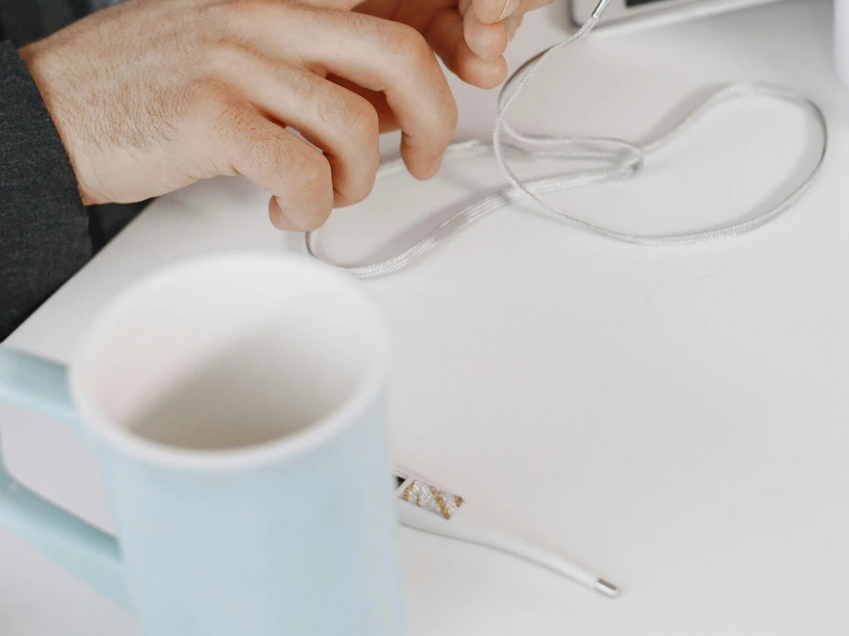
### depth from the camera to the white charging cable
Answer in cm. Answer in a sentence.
The white charging cable has a depth from the camera of 75.0cm.

